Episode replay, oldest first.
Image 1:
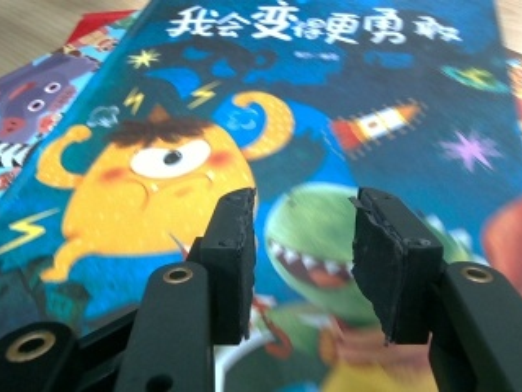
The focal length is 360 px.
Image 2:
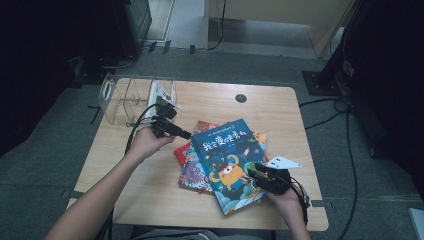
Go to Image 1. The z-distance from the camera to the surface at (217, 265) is 7.2 cm.
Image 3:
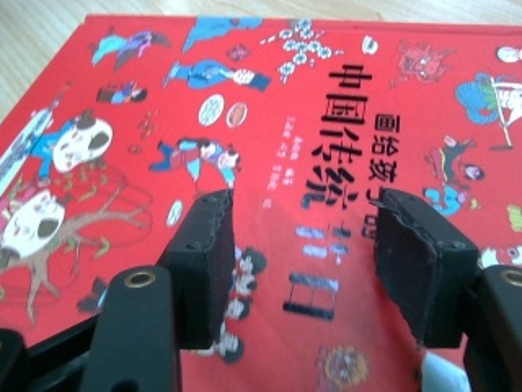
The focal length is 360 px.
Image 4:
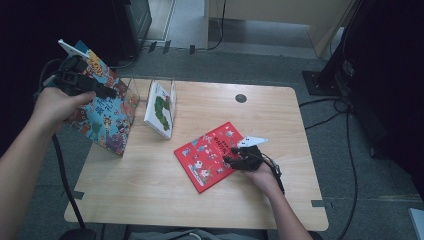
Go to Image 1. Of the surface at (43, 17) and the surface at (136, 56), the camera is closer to the surface at (136, 56).
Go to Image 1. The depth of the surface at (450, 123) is 15.0 cm.
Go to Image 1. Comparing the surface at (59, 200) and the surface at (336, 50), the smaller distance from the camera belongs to the surface at (59, 200).
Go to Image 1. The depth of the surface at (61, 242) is 14.4 cm.
